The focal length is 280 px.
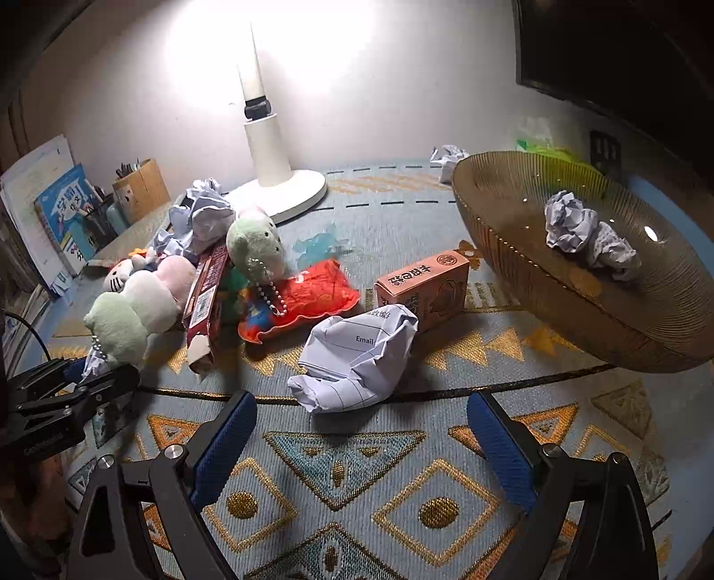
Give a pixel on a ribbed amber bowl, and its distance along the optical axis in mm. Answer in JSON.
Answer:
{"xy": [513, 250], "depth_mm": 109}

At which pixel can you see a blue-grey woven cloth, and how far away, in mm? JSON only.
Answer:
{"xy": [357, 490], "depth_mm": 115}

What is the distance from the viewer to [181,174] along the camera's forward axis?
1.209 ft

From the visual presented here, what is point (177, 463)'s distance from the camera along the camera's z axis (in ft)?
0.196

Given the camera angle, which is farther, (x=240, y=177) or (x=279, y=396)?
(x=240, y=177)

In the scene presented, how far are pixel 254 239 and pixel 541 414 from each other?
7.91 inches

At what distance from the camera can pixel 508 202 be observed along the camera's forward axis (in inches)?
9.34

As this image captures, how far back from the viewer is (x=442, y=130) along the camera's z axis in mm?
338

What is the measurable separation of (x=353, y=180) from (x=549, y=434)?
36.4 cm

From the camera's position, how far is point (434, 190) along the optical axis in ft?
1.023

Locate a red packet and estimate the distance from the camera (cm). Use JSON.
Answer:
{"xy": [307, 294], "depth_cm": 17.7}

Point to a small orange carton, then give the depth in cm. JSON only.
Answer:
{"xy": [424, 285], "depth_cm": 14.6}

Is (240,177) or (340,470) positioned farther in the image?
(240,177)

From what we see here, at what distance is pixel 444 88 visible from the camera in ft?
0.931

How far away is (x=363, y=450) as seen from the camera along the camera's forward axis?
5.08 inches

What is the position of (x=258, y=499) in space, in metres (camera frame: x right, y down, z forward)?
(-0.053, 0.095, 0.113)

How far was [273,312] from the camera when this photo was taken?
170 millimetres

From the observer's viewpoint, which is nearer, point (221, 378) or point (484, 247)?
point (484, 247)

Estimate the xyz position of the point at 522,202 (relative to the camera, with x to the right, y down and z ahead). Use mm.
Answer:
(174, -122, 240)

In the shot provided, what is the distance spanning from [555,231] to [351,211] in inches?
8.46

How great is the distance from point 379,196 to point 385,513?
0.312 m
